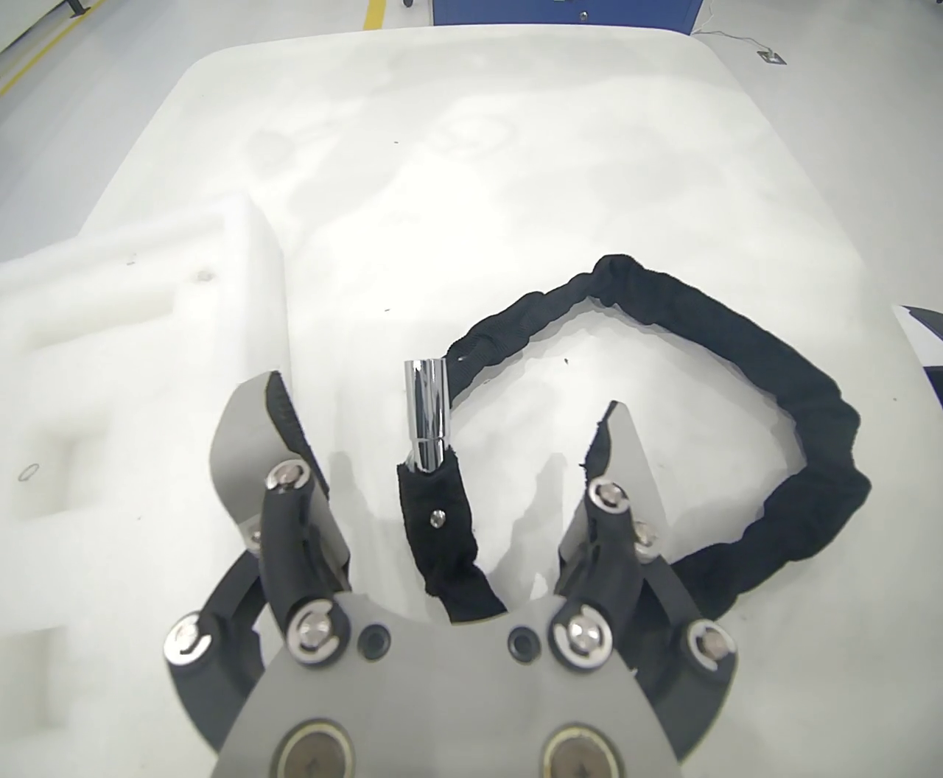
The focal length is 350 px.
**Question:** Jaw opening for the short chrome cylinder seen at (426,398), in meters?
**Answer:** 0.015 m.

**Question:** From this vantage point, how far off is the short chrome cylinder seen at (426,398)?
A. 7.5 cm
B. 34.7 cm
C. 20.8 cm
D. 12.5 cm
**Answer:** D. 12.5 cm

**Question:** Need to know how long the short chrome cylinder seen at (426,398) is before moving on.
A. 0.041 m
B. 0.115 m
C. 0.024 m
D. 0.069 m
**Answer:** A. 0.041 m

